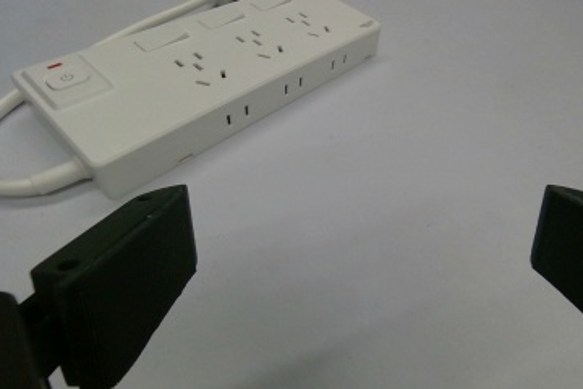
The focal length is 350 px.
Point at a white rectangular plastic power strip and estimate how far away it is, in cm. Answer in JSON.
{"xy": [146, 98], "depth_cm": 18.3}
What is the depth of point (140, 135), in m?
0.169
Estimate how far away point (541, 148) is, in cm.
23.6
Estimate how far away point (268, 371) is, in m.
0.137
